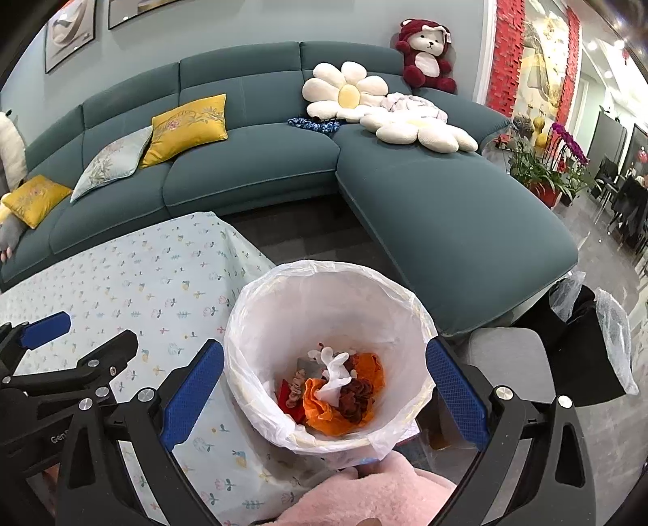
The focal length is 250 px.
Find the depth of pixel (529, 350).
45.2 cm.
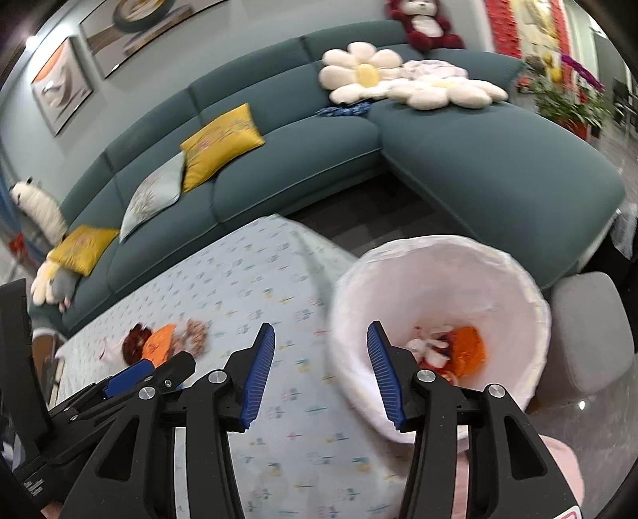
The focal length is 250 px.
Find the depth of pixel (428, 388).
7.0 cm.
